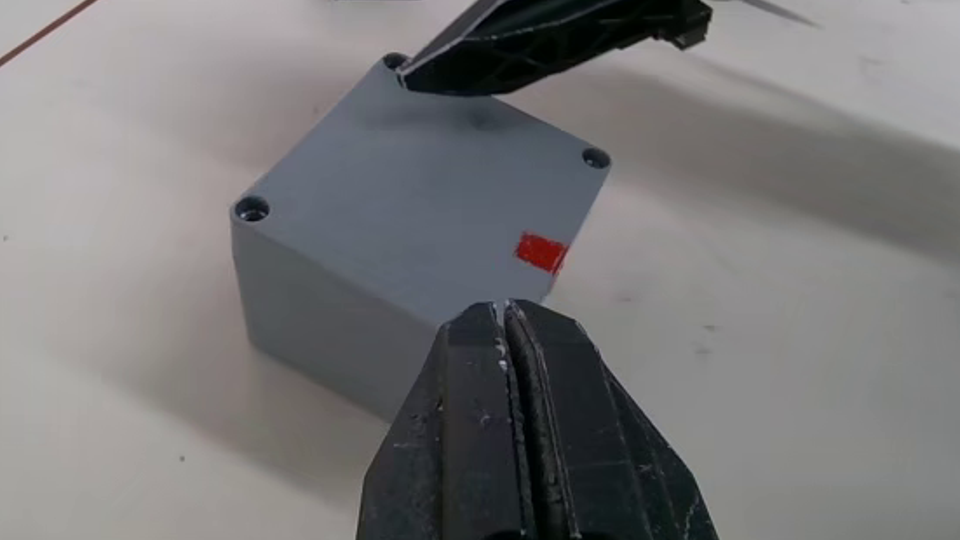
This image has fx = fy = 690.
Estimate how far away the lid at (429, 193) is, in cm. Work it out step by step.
Real size: about 6.7 cm
Edge pixels: (311, 134), (562, 260)
Apparent size = sqrt((562 - 311)^2 + (260 - 134)^2) = 281 px
Distance from the camera = focal length * real size / apparent size = 690 * 6.7 / 281 = 16.5 cm
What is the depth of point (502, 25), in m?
0.163
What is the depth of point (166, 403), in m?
0.180
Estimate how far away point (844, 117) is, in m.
0.308
